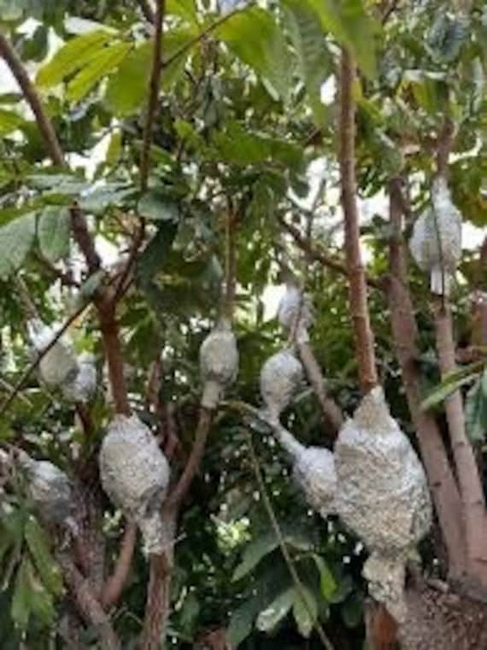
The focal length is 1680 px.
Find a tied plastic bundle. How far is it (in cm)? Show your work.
Location: (381, 495)
Endpoints: (369, 393), (400, 622)
Size in the image = sqrt((400 - 369)^2 + (622 - 393)^2) = 231 px
Physical size ≈ 23.0 cm
Depth = focal length * physical size / size in the image = 1680 * 23.0 / 231 = 167.3 cm
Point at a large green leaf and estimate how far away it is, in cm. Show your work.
Location: (261, 48)
Endpoints: (236, 13), (290, 90)
Size in the image = sqrt((290 - 236)^2 + (90 - 13)^2) = 94 px
Physical size ≈ 7.7 cm
Depth = focal length * physical size / size in the image = 1680 * 7.7 / 94 = 137.6 cm
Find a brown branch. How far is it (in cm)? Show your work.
Location: (414, 394)
Endpoints: (390, 185), (455, 578)
Size in the image = sqrt((455 - 390)^2 + (578 - 185)^2) = 398 px
Physical size ≈ 44.8 cm
Depth = focal length * physical size / size in the image = 1680 * 44.8 / 398 = 189.1 cm
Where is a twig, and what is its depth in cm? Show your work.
Location: (354, 230)
Endpoints: (343, 48), (366, 391)
Size in the image = sqrt((366 - 343)^2 + (391 - 48)^2) = 344 px
Physical size ≈ 32.2 cm
Depth = focal length * physical size / size in the image = 1680 * 32.2 / 344 = 157.3 cm
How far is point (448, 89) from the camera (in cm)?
173.8
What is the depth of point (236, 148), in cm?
160.5
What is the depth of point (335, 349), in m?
2.217
